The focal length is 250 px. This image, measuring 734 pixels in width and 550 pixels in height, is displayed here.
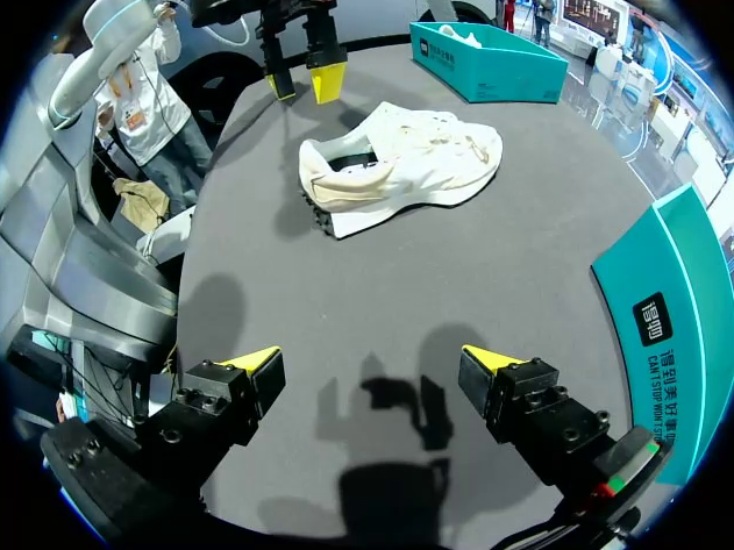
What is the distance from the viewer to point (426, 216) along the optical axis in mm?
305

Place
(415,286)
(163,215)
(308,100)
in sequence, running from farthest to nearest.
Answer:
1. (163,215)
2. (308,100)
3. (415,286)

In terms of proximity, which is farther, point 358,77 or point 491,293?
point 358,77

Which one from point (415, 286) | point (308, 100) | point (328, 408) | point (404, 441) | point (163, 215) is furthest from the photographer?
point (163, 215)

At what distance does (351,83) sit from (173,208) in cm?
152.4

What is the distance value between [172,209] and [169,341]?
123.4cm

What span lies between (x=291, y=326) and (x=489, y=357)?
23.1cm

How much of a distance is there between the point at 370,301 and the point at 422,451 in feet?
0.575

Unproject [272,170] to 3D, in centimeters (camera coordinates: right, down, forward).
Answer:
(-17.4, -19.0, 39.9)

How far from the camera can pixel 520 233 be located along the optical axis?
0.893 feet

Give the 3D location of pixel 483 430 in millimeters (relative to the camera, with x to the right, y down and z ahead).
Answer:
(117, 161, 194)

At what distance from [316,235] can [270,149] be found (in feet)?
0.877

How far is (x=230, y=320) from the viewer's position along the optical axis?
0.292 m

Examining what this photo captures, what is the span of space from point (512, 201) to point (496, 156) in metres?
0.068

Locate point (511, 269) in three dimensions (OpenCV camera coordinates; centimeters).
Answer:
(17.1, -0.5, 25.7)

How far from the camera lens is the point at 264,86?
0.647 m

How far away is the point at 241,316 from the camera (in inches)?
11.47

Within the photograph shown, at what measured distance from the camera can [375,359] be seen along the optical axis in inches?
9.69

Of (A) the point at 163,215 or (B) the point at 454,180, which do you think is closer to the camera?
(B) the point at 454,180

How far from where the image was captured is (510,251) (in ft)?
0.872

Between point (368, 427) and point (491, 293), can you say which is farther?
point (491, 293)

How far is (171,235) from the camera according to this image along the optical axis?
2.376ft

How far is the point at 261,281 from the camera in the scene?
0.307 metres
